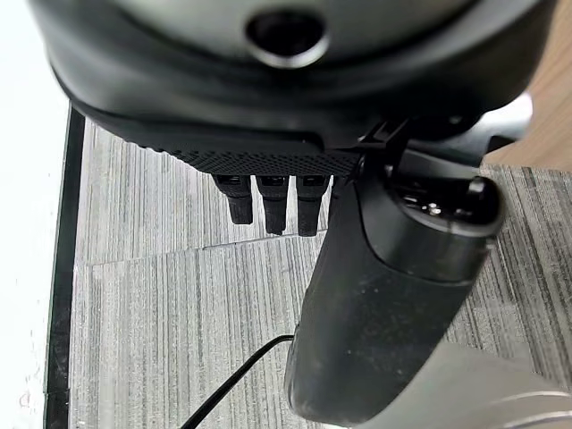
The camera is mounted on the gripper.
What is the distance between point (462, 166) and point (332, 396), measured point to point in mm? It's about 70 mm.
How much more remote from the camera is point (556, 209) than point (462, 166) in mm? Estimated 475 mm.
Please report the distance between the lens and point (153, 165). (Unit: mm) 700 mm.
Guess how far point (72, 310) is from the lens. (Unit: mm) Around 625 mm.
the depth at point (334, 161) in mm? 71 mm, roughly.
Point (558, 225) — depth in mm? The depth is 525 mm.
